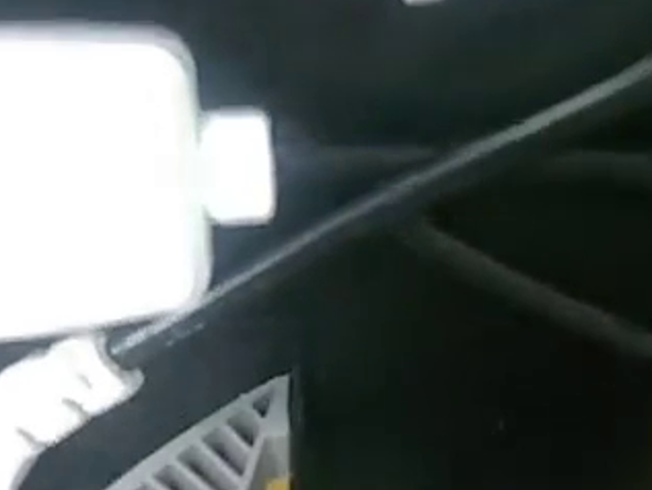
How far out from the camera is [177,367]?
0.393 ft

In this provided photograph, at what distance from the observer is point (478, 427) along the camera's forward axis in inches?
4.79

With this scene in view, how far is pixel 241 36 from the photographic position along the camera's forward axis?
4.17 inches

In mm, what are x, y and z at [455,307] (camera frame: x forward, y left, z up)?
(116, -16, -8)

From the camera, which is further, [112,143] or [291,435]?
[291,435]

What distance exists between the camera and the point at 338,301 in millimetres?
116

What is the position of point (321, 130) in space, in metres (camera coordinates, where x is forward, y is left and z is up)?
(0.109, 0.000, 0.013)

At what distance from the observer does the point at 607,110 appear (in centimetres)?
9.4

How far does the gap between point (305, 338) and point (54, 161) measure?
0.041 metres

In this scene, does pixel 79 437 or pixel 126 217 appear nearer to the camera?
pixel 126 217

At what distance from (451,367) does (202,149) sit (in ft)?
0.147

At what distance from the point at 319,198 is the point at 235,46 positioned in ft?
0.065

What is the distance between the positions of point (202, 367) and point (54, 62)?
0.046 metres

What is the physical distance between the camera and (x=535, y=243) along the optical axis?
0.113m

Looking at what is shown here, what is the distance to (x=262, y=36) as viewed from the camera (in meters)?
0.106

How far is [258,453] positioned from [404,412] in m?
0.023

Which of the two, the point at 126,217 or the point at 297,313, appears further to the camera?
the point at 297,313

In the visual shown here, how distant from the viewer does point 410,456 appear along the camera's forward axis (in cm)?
12.3

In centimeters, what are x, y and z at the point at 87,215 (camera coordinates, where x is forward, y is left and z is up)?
(9.3, 2.3, 0.3)

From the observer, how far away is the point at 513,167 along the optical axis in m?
0.099
